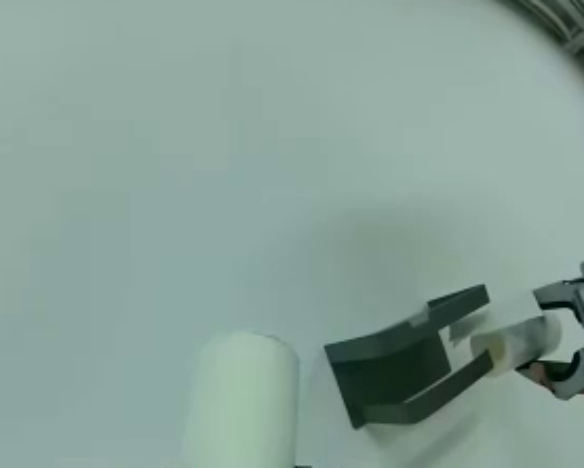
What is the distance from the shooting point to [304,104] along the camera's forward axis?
0.491 metres

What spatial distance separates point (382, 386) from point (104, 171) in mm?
400

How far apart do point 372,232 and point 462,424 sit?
28.9cm

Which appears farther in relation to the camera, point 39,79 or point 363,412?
point 39,79

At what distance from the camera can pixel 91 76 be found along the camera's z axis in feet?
1.268

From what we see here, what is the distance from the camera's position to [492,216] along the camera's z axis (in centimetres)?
56.5

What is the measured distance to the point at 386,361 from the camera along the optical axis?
34.6 centimetres

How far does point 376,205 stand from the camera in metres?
0.452

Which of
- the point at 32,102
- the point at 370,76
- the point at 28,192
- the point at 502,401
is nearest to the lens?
the point at 28,192

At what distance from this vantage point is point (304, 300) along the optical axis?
0.350m

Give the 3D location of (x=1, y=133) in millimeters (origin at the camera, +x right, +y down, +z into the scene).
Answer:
(-347, -150, 305)

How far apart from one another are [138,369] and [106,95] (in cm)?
35.4

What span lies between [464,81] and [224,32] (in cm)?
60.3

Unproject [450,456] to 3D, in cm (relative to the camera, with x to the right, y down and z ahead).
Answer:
(22.4, 27.6, 34.2)

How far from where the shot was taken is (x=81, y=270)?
274 millimetres

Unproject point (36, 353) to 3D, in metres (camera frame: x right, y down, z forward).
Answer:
(-0.238, 0.101, 0.224)

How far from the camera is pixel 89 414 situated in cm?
21.9

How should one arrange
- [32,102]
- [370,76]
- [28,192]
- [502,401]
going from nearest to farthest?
[28,192], [32,102], [502,401], [370,76]

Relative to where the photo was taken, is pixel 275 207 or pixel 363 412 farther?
pixel 275 207

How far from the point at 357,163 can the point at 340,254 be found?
0.152 metres

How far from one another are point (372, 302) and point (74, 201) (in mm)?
362

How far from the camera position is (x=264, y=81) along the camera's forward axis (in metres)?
0.486

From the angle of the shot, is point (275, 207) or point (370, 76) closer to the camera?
point (275, 207)
